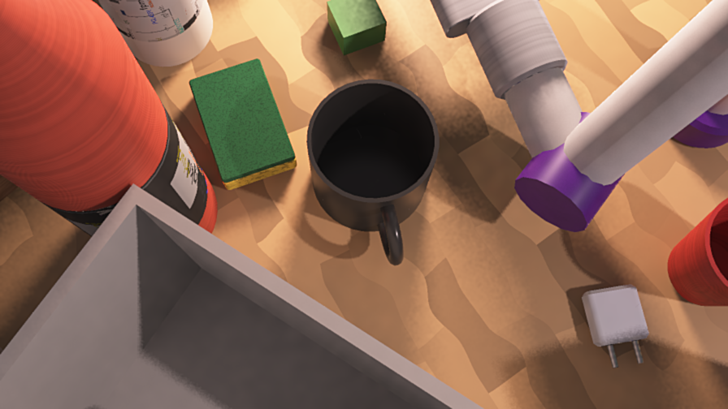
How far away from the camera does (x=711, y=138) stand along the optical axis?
53.4cm

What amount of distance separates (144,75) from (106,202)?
0.071 meters

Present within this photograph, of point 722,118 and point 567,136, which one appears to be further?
point 722,118

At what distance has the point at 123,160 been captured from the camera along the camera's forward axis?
341 mm

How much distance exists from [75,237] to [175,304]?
0.314 ft

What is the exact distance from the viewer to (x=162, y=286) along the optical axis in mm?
462

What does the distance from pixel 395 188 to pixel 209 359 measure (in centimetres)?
18.9

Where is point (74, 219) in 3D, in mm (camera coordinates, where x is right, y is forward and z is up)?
(-165, 391, -9)

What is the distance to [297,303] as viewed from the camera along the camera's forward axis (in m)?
0.344

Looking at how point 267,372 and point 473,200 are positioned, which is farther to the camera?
point 473,200

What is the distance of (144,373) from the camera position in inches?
19.44

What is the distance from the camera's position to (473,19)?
48.6 cm

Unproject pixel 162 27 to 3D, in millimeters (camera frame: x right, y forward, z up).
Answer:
(-150, 514, 132)

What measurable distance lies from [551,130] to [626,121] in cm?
6.1

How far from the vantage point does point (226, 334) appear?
1.650 ft

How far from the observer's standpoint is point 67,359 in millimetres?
387

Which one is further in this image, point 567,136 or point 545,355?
point 545,355
